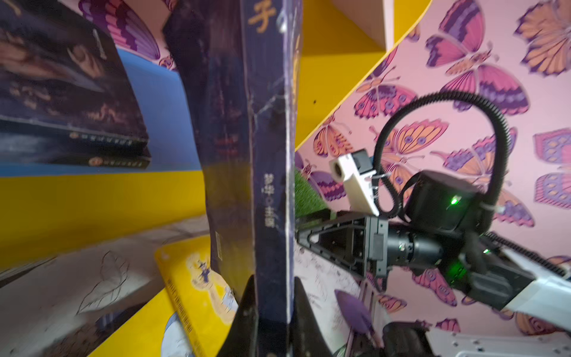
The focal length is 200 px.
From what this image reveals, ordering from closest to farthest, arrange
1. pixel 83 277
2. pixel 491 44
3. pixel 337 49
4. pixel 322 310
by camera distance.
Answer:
pixel 83 277, pixel 337 49, pixel 322 310, pixel 491 44

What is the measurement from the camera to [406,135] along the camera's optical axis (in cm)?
60.0

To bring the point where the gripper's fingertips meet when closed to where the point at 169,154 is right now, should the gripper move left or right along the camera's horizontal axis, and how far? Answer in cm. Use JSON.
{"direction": "left", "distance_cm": 11.5}

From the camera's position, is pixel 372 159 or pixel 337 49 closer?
pixel 372 159

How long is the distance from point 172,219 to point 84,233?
4.25 inches

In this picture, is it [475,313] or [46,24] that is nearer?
[46,24]

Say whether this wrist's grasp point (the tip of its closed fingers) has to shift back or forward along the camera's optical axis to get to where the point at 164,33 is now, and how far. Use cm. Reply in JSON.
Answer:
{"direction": "forward", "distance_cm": 2.1}

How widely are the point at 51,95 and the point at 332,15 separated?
383 mm

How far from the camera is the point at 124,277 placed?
24.5 cm

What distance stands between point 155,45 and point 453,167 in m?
0.82

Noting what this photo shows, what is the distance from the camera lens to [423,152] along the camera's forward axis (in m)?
0.58

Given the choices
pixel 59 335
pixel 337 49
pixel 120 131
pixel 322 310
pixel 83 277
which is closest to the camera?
pixel 120 131

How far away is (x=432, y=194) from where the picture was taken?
0.788ft

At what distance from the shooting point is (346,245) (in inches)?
9.11

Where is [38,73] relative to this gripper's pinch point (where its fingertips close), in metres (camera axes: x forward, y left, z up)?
(0.043, 0.161, 0.116)

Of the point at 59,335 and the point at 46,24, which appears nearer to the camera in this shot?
the point at 46,24

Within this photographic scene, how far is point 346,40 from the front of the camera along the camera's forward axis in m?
0.34

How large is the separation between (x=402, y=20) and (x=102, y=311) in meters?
0.53

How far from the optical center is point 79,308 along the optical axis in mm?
204

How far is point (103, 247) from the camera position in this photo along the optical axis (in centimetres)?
25.0

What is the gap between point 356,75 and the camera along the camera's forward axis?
33.7 centimetres

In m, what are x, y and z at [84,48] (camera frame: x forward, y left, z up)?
(0.181, 0.172, 0.106)

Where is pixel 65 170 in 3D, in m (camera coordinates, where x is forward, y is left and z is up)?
(0.146, 0.152, 0.002)

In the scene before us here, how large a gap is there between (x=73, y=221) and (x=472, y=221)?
473 millimetres

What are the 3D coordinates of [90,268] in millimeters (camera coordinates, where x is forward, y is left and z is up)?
(229, 210, -101)

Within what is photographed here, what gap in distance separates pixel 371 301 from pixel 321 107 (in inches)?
22.29

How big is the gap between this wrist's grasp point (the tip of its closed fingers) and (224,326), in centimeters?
20.5
